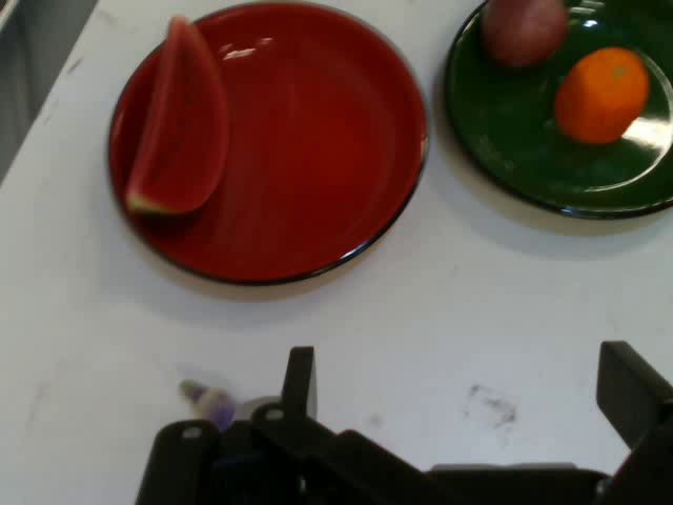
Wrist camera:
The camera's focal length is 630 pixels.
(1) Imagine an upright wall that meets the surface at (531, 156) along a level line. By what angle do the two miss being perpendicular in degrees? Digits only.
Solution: 1
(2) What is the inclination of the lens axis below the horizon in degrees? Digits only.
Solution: 68
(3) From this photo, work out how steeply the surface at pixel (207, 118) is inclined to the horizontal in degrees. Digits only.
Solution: 60
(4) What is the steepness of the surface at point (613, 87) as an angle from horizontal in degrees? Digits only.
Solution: 12
